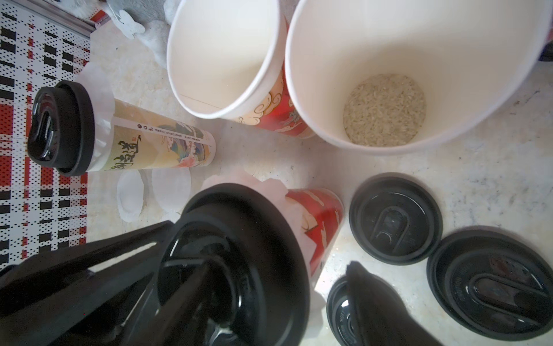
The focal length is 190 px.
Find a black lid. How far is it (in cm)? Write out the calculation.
Position in the image: (394, 212)
Opposite edges: (384, 261), (407, 179)
Apparent size = √((407 − 384)² + (261 − 179)²) = 85 px
Real size ≈ 8.5 cm
Distance = focal length × real size / apparent size = 190 × 8.5 / 85 = 19.0 cm
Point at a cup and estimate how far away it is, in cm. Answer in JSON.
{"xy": [227, 37], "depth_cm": 16.1}
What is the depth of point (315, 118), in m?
0.090
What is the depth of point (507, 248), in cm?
16.8
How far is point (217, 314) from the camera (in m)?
0.083
